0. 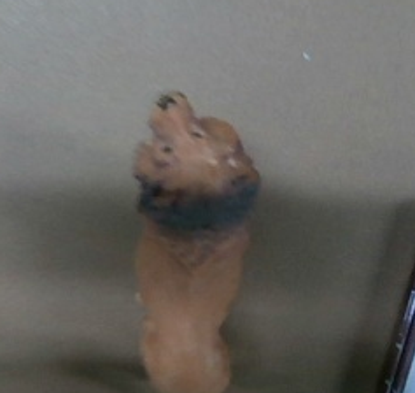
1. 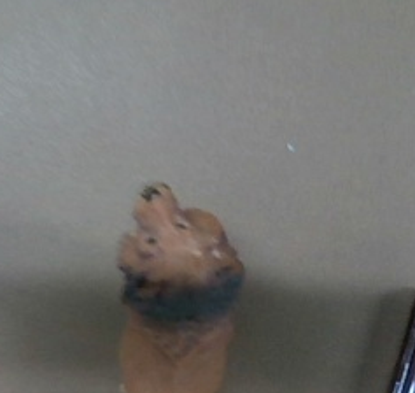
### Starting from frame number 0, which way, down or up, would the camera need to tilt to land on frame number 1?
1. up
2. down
1. up

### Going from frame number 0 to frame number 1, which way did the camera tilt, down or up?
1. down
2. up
2. up

